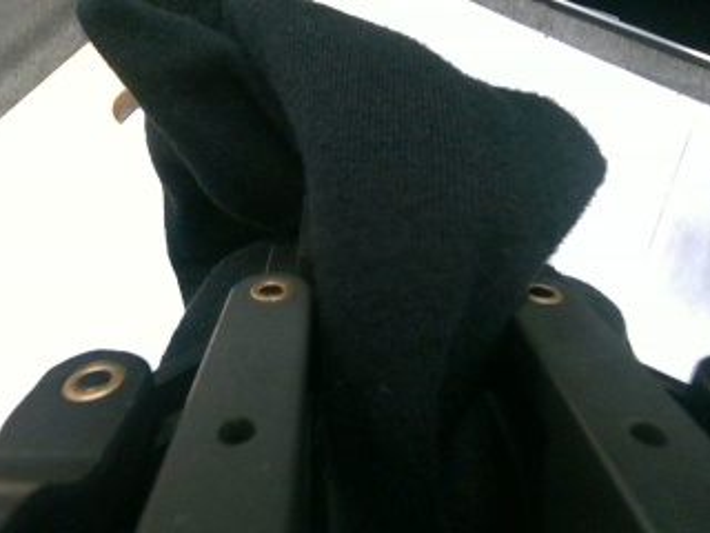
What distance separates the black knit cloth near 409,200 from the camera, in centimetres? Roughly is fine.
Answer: ~7 cm
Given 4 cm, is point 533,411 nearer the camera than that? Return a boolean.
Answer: false
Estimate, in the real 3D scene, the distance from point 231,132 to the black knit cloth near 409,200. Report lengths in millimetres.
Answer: ~51 mm
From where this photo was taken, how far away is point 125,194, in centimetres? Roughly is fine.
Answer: ~36 cm
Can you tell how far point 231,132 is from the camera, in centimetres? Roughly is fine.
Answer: ~10 cm
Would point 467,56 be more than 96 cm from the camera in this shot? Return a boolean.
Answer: false
